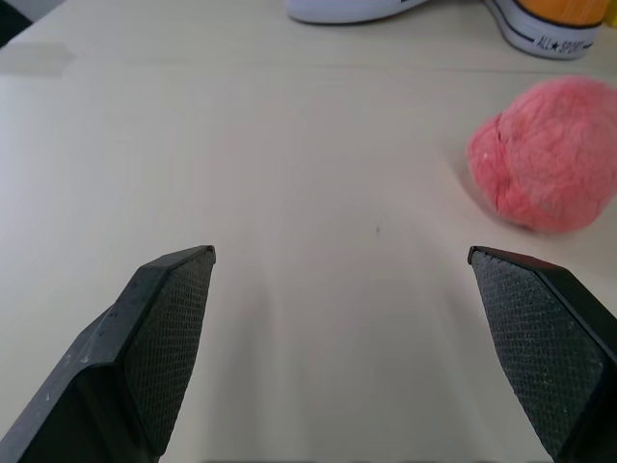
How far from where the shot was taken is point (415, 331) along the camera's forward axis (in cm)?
12.9

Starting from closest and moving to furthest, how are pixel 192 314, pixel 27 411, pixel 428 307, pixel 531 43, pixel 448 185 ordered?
pixel 27 411, pixel 192 314, pixel 428 307, pixel 448 185, pixel 531 43

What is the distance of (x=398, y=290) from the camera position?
0.469 feet

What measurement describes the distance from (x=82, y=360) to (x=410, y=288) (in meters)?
0.112

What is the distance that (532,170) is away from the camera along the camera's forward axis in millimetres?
164

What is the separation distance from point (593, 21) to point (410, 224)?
0.294 m

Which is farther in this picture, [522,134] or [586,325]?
[522,134]

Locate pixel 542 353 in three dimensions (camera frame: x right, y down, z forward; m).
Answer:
(0.044, 0.023, 0.071)

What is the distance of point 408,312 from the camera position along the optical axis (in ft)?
0.444

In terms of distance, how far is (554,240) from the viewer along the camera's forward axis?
0.549 feet

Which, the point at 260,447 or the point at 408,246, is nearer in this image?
the point at 260,447

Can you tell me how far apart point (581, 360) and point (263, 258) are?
0.364ft

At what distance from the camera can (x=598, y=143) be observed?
150 millimetres

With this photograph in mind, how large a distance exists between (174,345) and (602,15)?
41.4 centimetres

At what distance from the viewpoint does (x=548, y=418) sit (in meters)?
0.068

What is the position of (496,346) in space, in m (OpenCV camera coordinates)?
(0.044, 0.026, 0.088)

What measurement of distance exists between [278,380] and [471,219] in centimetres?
11.4

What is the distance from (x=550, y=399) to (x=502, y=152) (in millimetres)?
134

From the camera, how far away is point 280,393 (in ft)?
0.386

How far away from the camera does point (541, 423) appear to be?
7.0cm

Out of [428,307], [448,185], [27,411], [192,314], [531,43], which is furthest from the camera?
[531,43]

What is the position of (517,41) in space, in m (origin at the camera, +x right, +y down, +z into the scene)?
(0.184, -0.170, 0.332)

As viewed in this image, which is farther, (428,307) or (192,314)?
(428,307)
